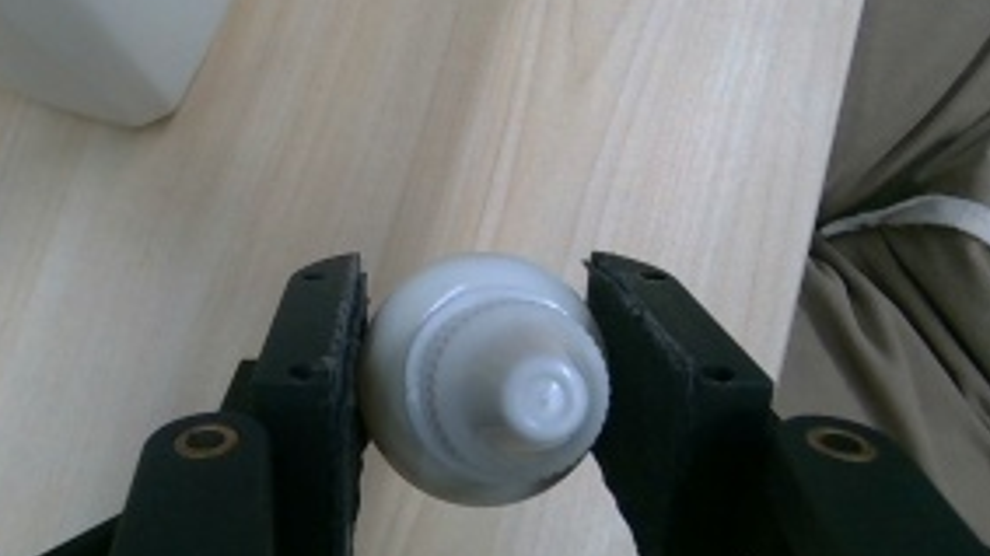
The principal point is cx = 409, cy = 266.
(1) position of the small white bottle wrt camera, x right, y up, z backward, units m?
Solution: 0.008, -0.016, -0.081
